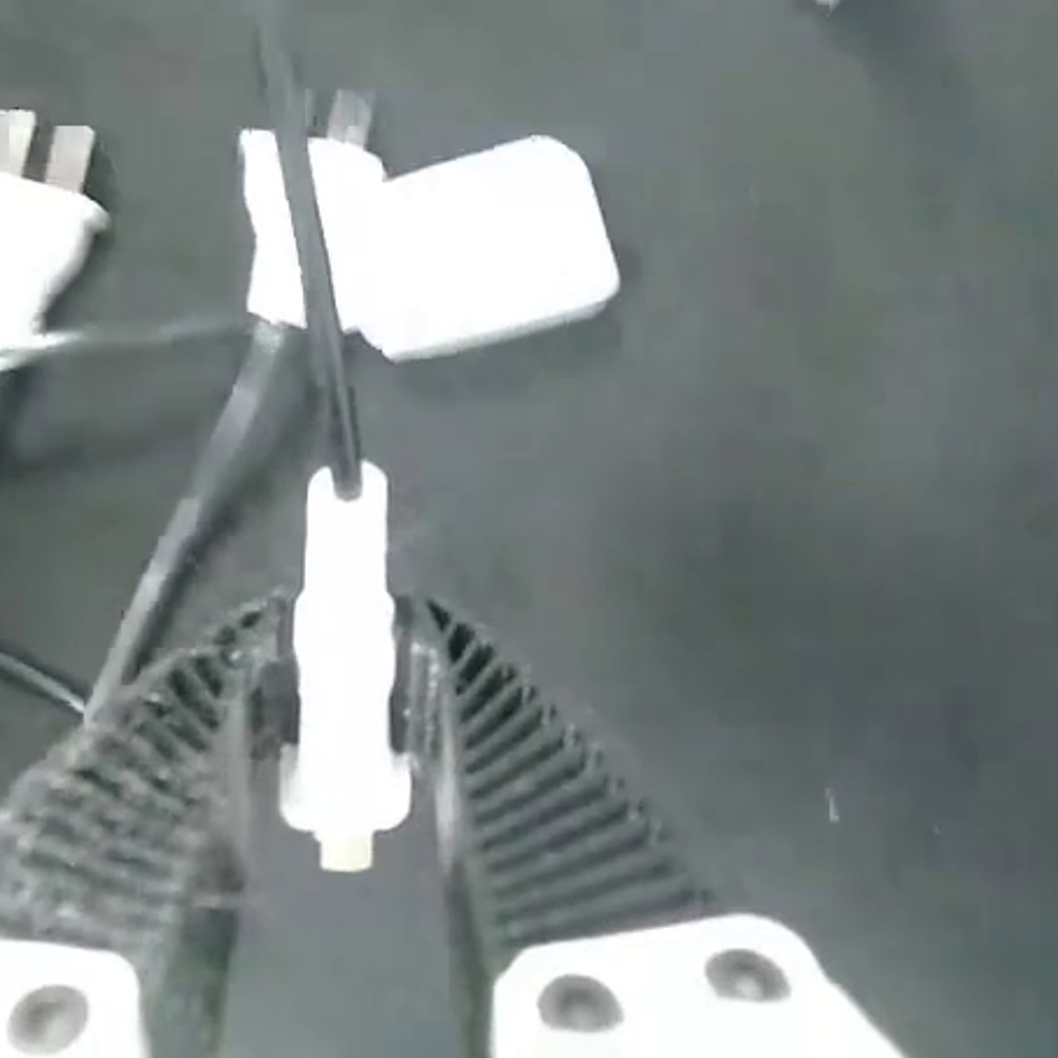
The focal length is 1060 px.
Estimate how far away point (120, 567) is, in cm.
22.2
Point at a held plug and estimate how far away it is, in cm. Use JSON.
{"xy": [343, 551], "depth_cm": 13.0}
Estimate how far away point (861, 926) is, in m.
0.22
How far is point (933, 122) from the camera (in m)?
0.23
